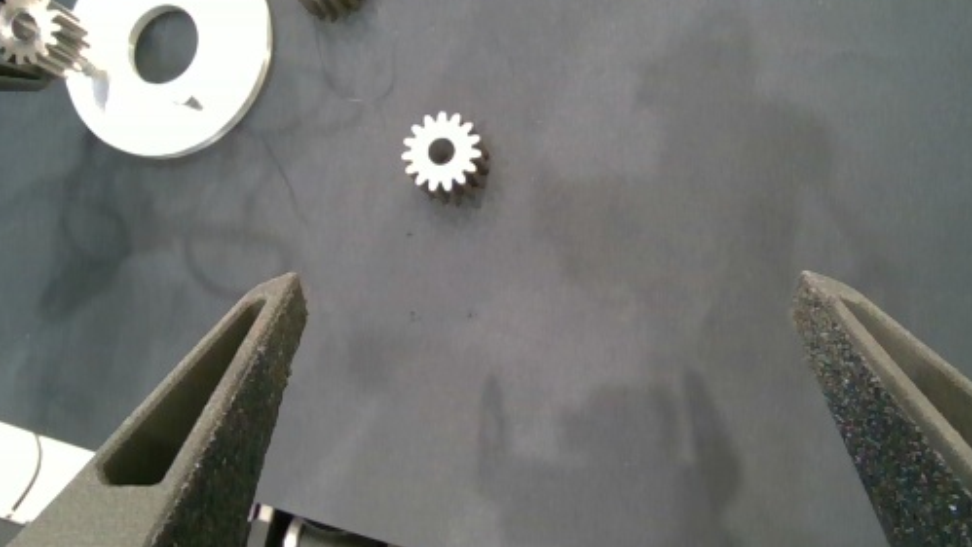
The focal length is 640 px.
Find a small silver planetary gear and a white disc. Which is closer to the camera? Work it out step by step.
Small silver planetary gear: pixel (448, 156), depth: about 34.1 cm
White disc: pixel (154, 119), depth: about 38.0 cm
Depths: 34.1 < 38.0
Closer: small silver planetary gear
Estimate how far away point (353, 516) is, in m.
0.346
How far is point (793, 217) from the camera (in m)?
0.316
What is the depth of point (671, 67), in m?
0.333
